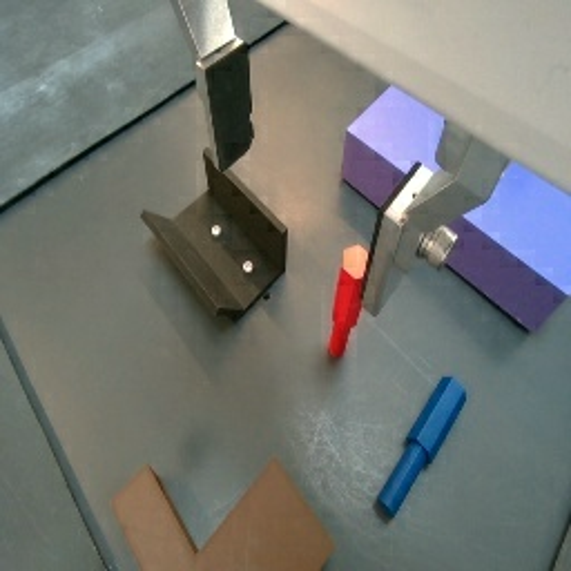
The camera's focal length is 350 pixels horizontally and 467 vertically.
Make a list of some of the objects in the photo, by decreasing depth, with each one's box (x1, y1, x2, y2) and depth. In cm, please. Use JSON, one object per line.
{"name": "black metal bracket", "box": [141, 149, 288, 319], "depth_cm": 36.4}
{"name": "purple rectangular block", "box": [343, 87, 571, 330], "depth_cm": 30.3}
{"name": "brown V-shaped block", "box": [114, 459, 335, 571], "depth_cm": 23.2}

